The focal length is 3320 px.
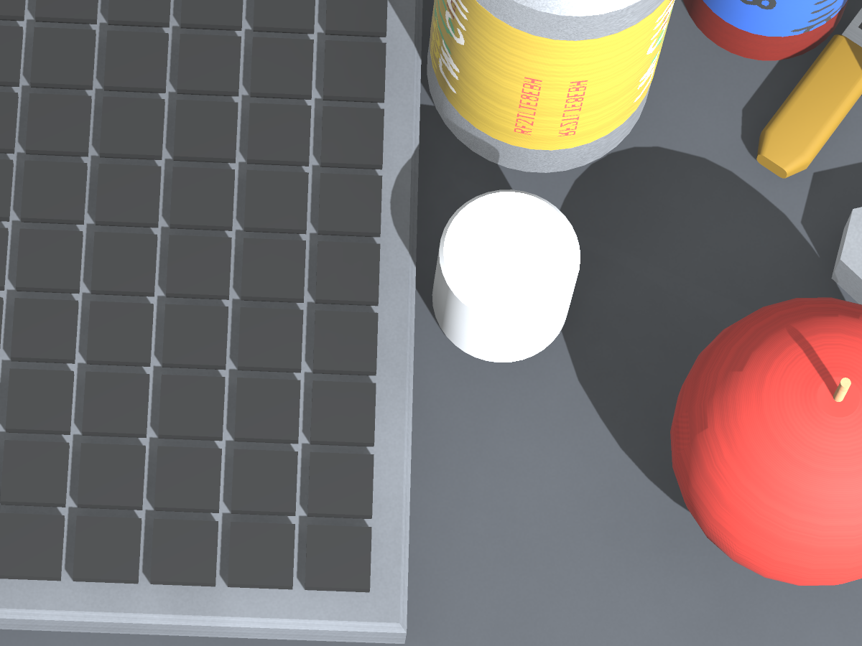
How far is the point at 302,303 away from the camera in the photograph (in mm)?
845

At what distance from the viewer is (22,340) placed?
83.4 cm

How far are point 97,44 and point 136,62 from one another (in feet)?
0.041

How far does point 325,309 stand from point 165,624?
9.1cm

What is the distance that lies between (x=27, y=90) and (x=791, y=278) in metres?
0.206

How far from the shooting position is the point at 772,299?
0.868m

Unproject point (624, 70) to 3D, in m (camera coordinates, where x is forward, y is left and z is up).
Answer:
(0.830, -0.048, 0.063)

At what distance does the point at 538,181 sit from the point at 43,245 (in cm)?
13.2

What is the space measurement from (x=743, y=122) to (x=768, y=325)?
98 mm

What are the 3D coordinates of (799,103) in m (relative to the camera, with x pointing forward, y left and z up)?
(0.879, -0.098, 0.058)

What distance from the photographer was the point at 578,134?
0.857 m

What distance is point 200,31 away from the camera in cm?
87.1

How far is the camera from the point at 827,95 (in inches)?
34.66

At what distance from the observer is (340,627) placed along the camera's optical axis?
81.7cm

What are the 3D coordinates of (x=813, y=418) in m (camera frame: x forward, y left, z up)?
(0.788, -0.091, -0.023)

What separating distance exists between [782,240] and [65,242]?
0.617 ft

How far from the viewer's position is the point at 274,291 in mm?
843

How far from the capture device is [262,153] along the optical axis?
2.810 ft
